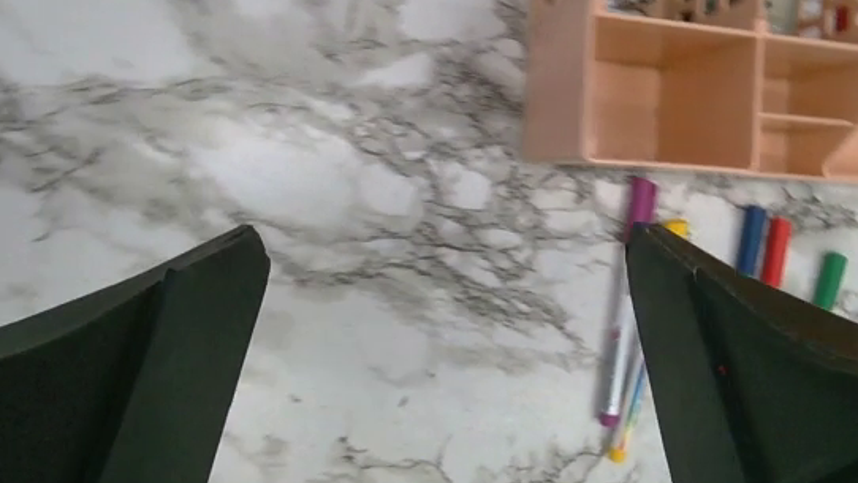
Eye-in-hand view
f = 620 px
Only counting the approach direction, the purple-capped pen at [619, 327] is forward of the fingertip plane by 6.9 cm.
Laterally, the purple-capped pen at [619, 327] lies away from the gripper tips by 8.9 cm right.
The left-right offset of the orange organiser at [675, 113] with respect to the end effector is 11.9 cm right.
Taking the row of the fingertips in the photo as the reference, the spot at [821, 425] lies below it.
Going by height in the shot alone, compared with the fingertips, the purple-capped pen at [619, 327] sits lower.
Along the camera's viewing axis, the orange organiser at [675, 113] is 34.2 cm out.
